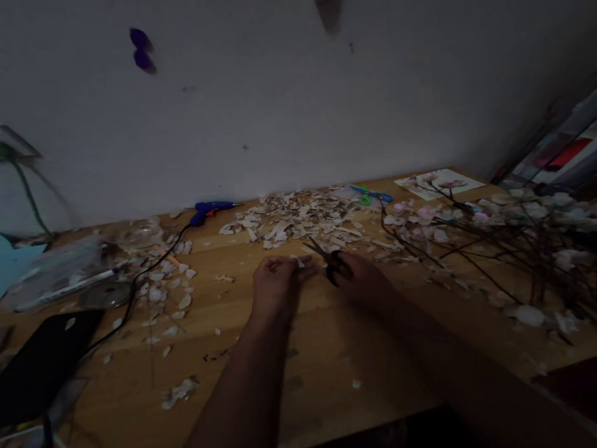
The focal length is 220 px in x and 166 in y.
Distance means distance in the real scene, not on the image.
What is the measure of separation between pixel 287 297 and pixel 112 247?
46.5 centimetres

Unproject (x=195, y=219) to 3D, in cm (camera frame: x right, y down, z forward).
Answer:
(-26.1, -1.4, 54.8)

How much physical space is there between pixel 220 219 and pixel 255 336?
382mm

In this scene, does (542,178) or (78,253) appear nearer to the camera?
(78,253)

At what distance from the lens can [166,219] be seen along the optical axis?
0.57 metres

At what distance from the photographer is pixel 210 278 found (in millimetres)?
425

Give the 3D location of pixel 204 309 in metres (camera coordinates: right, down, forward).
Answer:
(-0.161, 0.194, 0.376)

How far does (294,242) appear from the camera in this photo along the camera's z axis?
1.579 ft

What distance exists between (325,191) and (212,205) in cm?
32.4

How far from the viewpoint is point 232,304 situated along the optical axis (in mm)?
382

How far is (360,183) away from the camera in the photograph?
66.3 cm

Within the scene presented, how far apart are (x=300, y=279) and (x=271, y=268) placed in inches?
2.14

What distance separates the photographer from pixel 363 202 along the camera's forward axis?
0.57 metres

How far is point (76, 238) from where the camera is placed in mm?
532

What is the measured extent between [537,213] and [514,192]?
65 mm

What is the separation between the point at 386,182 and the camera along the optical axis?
2.136ft

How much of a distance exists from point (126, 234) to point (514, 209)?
84.5cm

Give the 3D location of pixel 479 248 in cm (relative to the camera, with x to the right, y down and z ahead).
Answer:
(36.0, 6.4, 43.3)

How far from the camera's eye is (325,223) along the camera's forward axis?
51.5 cm
